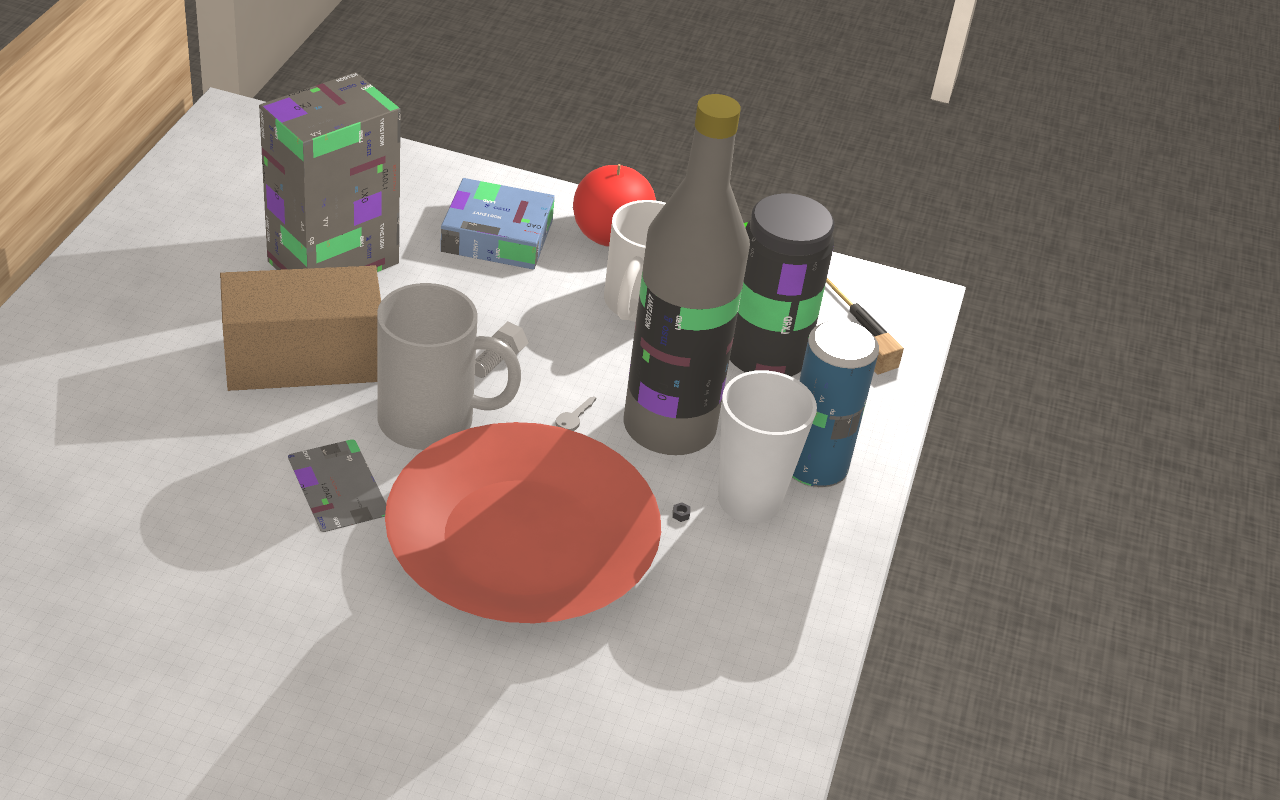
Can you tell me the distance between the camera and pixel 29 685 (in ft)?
3.802

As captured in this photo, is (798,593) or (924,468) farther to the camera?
(924,468)

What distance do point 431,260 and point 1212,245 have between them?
1.631m

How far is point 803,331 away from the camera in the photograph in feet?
4.682

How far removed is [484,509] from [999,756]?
2.938 feet

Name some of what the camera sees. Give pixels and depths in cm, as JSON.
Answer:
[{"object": "bottle", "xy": [689, 296], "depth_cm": 127.4}]

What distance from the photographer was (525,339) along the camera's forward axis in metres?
1.443

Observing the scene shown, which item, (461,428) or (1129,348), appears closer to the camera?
(461,428)

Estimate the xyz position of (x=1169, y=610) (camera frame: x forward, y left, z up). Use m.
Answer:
(2.160, -0.654, -0.260)

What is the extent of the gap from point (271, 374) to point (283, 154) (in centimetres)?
17.8

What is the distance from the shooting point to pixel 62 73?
147.9 centimetres

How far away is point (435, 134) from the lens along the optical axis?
9.045 feet

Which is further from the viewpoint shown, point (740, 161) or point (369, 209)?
point (740, 161)

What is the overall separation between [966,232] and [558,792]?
1.742 metres

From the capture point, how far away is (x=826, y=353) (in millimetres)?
1285

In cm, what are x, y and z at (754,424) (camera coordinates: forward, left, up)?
(133.7, -8.8, -1.9)

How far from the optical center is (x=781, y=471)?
50.99 inches

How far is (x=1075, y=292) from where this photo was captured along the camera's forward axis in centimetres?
262.1
